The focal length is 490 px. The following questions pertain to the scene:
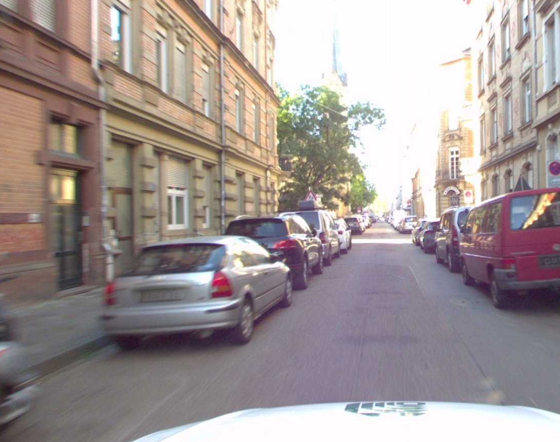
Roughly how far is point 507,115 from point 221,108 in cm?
1262

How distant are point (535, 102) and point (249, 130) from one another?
12744 mm

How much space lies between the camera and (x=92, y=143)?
11.7 m

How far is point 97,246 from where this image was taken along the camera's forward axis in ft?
38.6

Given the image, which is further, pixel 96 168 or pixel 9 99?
pixel 96 168

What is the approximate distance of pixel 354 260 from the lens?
17138mm

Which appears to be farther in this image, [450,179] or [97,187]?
[450,179]

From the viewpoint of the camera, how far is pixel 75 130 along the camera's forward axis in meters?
11.8

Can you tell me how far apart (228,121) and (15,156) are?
11.6 meters

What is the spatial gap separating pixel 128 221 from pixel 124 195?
0.67 meters

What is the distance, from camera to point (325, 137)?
4538 centimetres

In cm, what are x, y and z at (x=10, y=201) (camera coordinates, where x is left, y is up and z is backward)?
(434, 32, -934)

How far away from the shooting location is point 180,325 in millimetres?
6117

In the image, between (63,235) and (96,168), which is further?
(96,168)

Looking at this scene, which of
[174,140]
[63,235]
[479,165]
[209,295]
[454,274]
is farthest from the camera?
[479,165]

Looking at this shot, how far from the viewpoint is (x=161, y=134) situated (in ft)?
49.2

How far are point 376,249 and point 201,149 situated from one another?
29.3ft

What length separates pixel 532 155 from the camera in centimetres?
1712

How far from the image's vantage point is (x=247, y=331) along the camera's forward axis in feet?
21.0

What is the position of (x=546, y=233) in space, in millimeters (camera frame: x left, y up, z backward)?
(-4225, -216, -7155)

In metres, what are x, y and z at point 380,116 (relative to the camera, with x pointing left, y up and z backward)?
(-8.53, 8.54, -40.03)

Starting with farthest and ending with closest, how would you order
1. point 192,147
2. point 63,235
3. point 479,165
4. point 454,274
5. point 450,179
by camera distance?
1. point 450,179
2. point 479,165
3. point 192,147
4. point 454,274
5. point 63,235

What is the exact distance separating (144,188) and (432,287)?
801cm
